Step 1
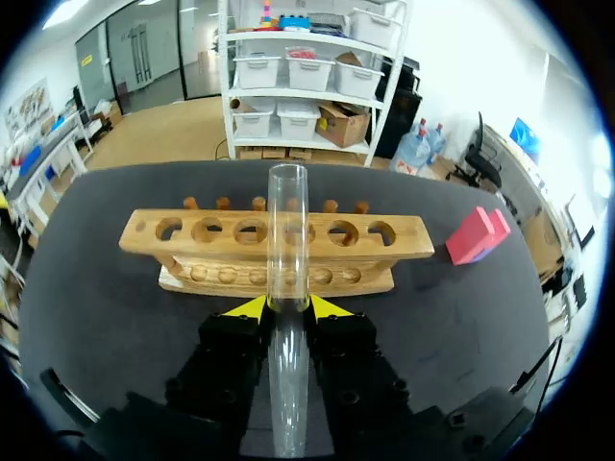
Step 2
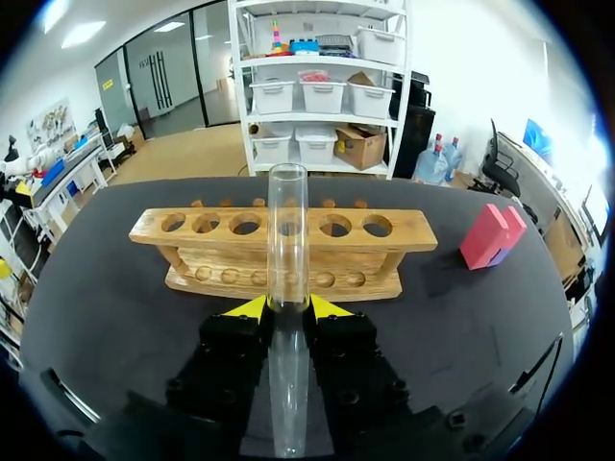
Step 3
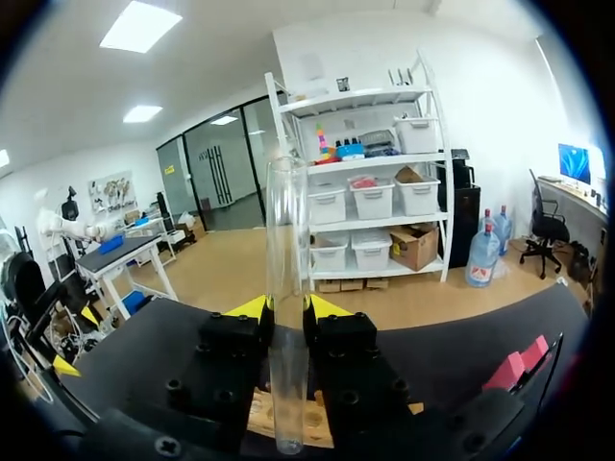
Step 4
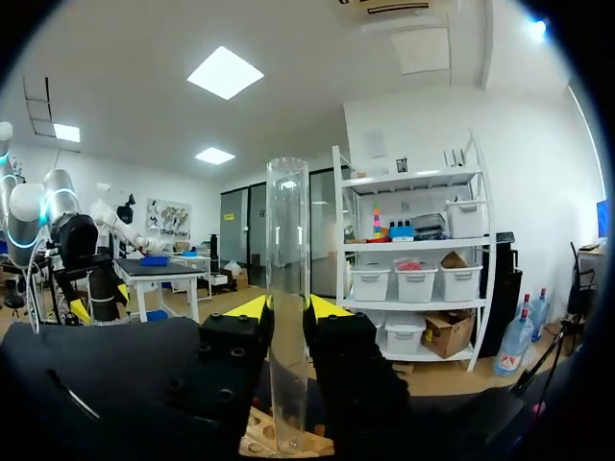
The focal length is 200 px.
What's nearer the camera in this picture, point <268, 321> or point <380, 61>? point <268, 321>
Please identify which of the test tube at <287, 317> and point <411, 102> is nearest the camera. the test tube at <287, 317>
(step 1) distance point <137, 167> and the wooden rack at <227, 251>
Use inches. 13.1 inches
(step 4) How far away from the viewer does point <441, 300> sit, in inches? 39.7 inches
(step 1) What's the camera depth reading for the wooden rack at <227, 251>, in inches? 4.6 inches
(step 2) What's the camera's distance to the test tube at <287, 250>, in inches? 3.8 inches
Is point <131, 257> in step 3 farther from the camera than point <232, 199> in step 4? no
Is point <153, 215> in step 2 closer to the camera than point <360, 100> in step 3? yes
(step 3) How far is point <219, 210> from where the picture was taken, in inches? 154.3 inches
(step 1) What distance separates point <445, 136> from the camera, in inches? 68.9 inches
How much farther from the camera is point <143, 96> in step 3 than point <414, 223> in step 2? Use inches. 75.1 inches
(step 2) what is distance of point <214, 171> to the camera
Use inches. 74.5 inches
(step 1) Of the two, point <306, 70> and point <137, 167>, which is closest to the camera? point <137, 167>
